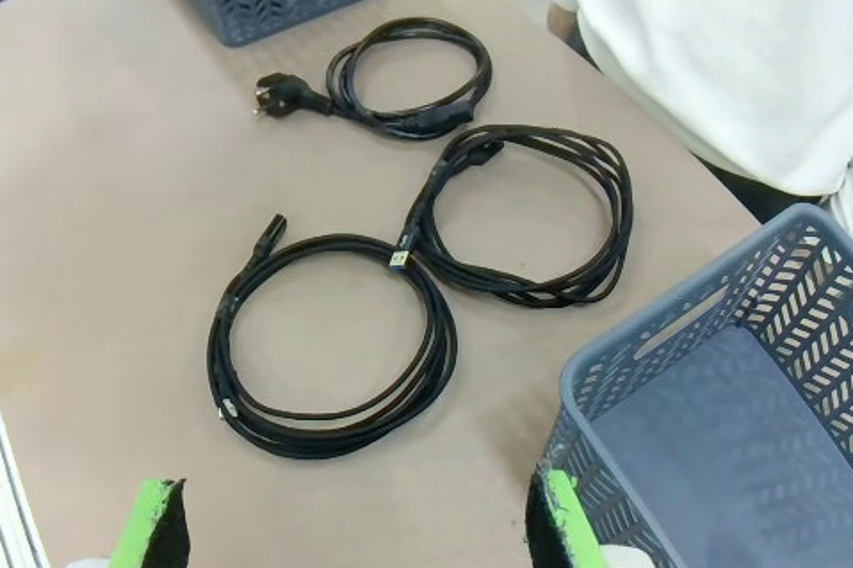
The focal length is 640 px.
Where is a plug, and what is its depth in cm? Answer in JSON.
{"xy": [280, 93], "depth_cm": 53.3}
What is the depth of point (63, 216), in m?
0.52
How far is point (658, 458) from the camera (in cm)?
37.8
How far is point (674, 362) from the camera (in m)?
0.41
